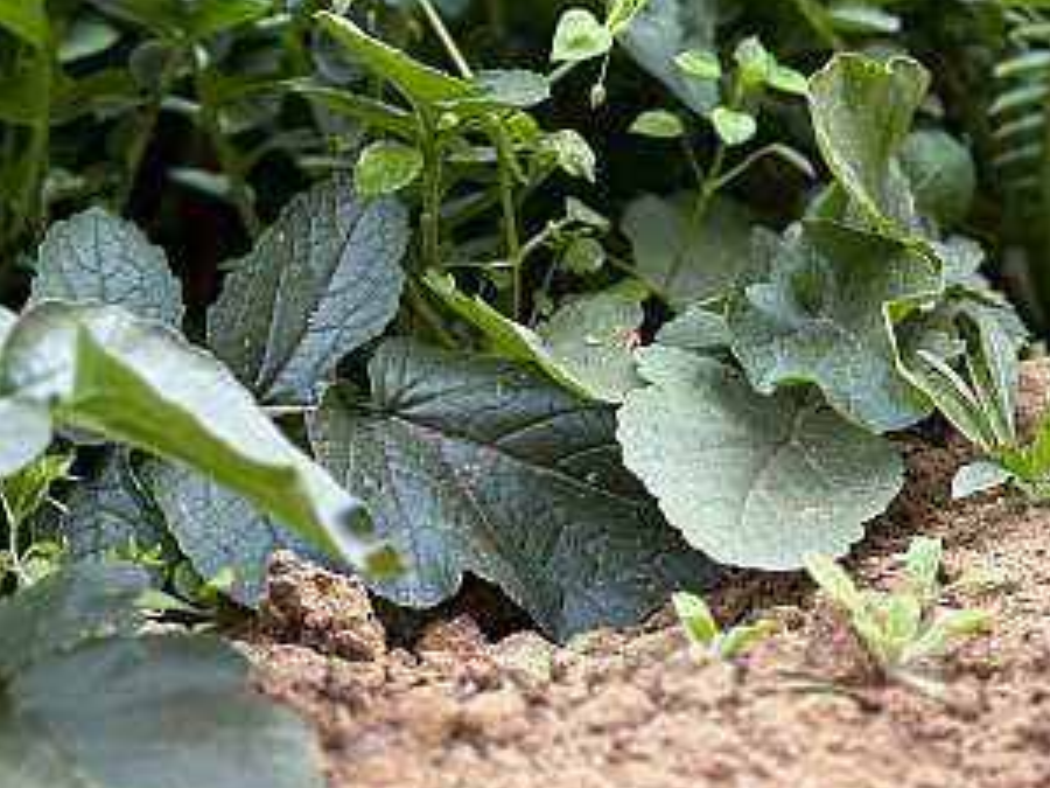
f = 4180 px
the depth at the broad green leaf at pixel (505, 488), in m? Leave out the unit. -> 0.701
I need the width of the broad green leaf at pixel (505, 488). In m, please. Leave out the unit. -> 0.043
